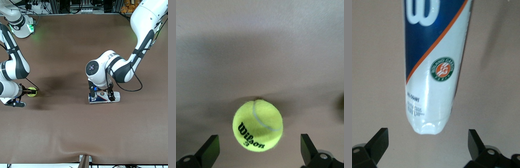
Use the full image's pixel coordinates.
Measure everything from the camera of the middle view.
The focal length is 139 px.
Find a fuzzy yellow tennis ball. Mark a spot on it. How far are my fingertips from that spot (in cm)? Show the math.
Where the fingertips would meet: pixel (260, 137), depth ≈ 16.4 cm
Fuzzy yellow tennis ball: pixel (258, 126), depth ≈ 16.1 cm
Forward = object depth - fingertip depth = 16.1 - 16.4 = -0.3 cm
Right of the fingertips ≈ -0.2 cm
Down from the fingertips ≈ -1.4 cm
Distance = √(forward² + right² + down²) = √((-0.3)² + (-0.2)² + (-1.4)²) = 1.4 cm
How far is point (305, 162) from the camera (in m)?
0.129
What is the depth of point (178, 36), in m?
0.175
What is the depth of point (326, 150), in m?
0.253
